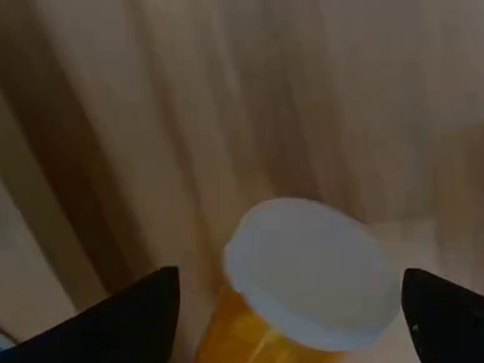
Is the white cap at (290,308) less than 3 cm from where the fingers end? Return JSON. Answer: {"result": true}
